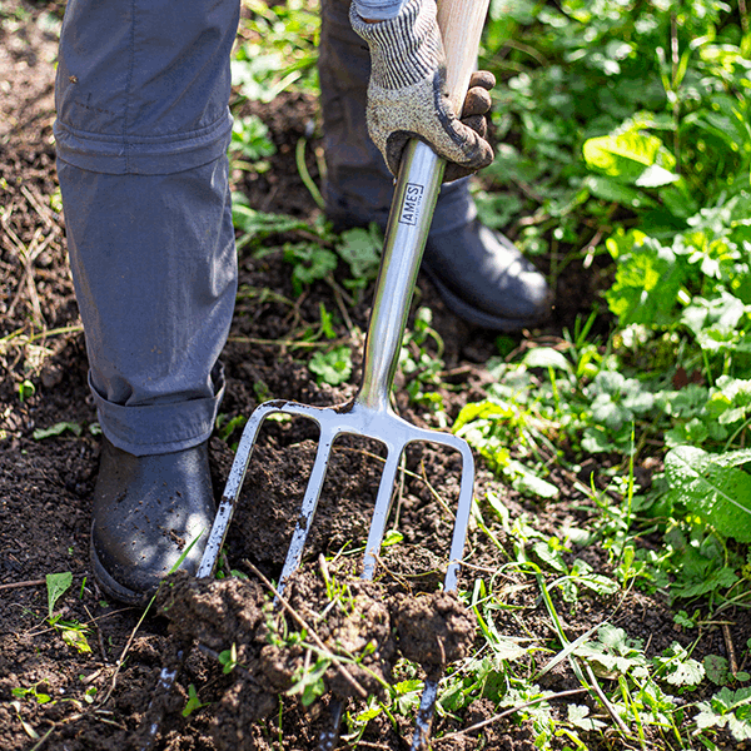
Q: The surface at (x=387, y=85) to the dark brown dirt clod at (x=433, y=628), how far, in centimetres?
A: The 3D distance between the surface at (x=387, y=85) and the dark brown dirt clod at (x=433, y=628) comes to 45.3 centimetres.
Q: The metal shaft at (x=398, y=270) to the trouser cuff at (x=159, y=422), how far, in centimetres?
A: The 3D distance between the metal shaft at (x=398, y=270) and the trouser cuff at (x=159, y=422) comes to 25.0 centimetres.
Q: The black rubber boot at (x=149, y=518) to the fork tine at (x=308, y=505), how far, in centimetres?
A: The 3D distance between the black rubber boot at (x=149, y=518) and the fork tine at (x=308, y=505) comes to 14.5 centimetres.
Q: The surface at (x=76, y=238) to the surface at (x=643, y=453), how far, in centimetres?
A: The 3D distance between the surface at (x=76, y=238) and the surface at (x=643, y=453) comes to 60.5 centimetres.
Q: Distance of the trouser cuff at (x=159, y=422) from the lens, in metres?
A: From the viewpoint of this photo, the trouser cuff at (x=159, y=422) is 0.936 metres away.
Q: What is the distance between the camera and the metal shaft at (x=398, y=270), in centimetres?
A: The camera is separated from the metal shaft at (x=398, y=270) by 93.8 centimetres.
